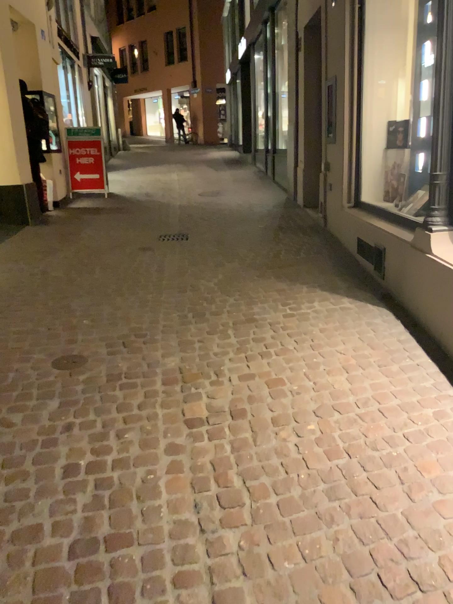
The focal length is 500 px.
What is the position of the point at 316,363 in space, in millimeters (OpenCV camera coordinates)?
(511, 383, 2832)

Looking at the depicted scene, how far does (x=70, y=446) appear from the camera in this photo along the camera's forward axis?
2.21 m

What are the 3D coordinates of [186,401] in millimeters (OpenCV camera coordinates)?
(-200, 540, 2564)

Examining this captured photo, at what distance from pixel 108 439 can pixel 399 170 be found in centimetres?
349

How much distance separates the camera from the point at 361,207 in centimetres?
455

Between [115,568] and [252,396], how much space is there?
113cm

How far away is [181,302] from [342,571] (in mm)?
2562

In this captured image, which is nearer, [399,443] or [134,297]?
[399,443]

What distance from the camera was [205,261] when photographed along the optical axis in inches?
192

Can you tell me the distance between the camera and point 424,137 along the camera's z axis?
4.10 metres

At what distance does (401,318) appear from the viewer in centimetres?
332

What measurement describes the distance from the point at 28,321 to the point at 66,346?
57 cm

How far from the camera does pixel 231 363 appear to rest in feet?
9.57

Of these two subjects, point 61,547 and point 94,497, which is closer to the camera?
point 61,547

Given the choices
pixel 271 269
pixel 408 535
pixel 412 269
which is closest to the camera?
pixel 408 535

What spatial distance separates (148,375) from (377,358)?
1.29 meters

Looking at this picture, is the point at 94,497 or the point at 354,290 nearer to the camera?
the point at 94,497

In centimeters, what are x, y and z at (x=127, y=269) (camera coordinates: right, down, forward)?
(-92, -25, 473)

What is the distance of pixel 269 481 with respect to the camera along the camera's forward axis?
1.98 m

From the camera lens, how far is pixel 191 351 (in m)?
3.09

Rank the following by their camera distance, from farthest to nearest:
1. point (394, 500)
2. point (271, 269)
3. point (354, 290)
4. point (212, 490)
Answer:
1. point (271, 269)
2. point (354, 290)
3. point (212, 490)
4. point (394, 500)

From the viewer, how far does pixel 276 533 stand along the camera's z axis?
1.73 meters

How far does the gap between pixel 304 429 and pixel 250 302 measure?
1647 millimetres
